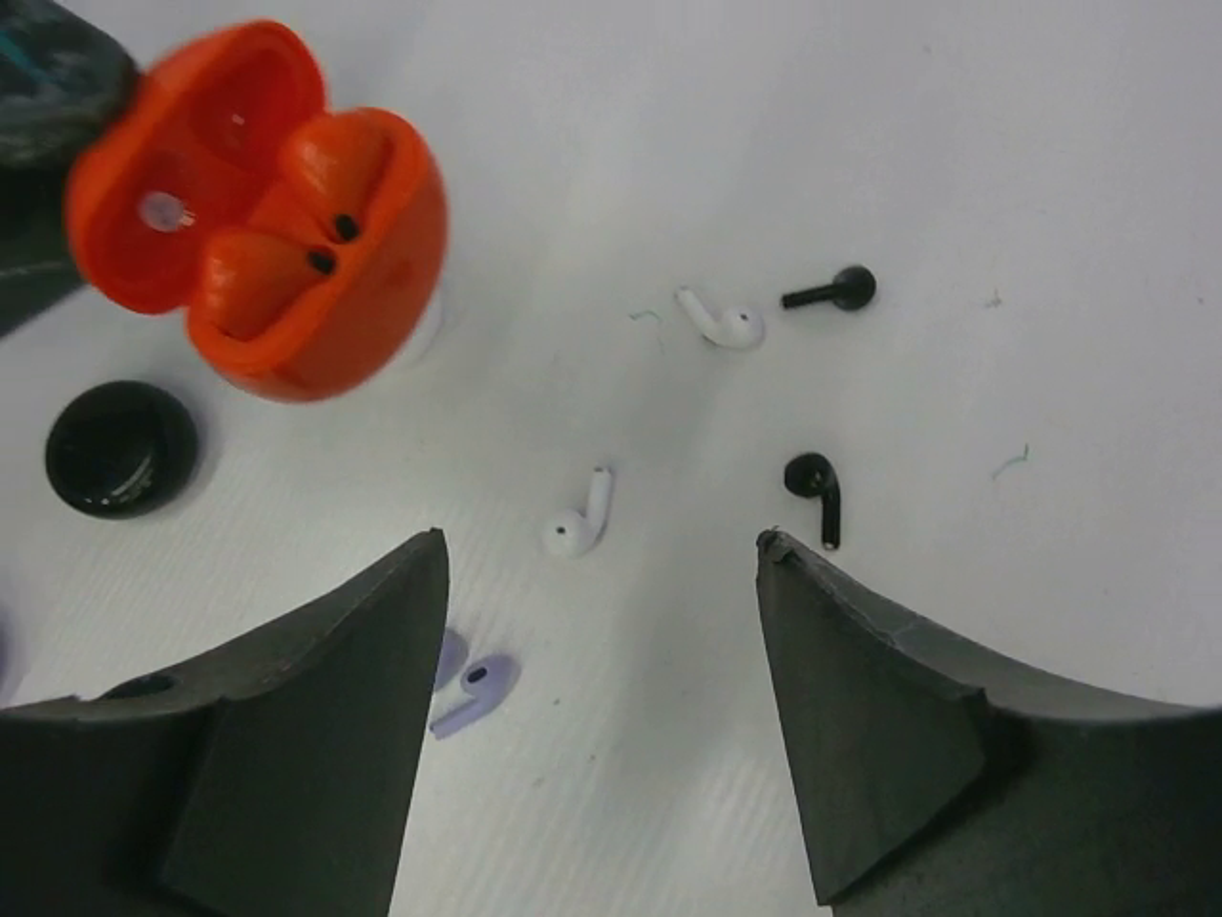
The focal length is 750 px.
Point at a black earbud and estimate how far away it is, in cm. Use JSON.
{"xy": [812, 478], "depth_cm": 24.4}
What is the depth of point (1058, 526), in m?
0.244
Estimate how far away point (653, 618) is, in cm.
24.4
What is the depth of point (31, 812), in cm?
4.7
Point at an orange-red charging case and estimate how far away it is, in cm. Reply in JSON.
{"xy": [243, 205], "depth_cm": 11.2}
